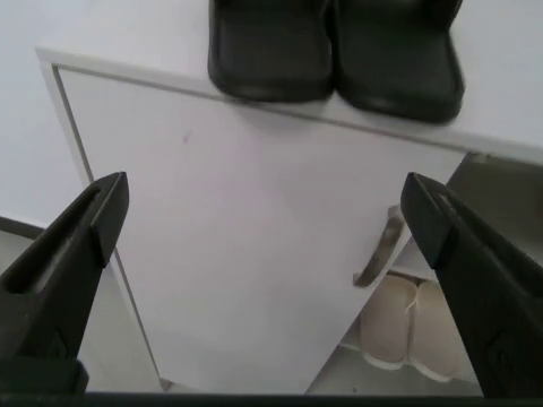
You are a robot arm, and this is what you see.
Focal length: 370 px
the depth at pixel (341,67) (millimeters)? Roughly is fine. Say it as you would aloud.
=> Two hundred twenty-six millimetres
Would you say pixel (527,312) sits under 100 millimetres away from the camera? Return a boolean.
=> True
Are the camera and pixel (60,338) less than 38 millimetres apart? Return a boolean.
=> False
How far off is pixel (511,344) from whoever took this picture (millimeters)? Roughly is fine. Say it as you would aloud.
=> Seventy-eight millimetres
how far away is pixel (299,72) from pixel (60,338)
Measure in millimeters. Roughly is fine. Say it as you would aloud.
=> One hundred eighty-nine millimetres
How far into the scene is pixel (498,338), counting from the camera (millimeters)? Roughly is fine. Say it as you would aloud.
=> Eighty-two millimetres
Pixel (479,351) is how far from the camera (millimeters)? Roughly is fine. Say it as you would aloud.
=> Eighty-nine millimetres
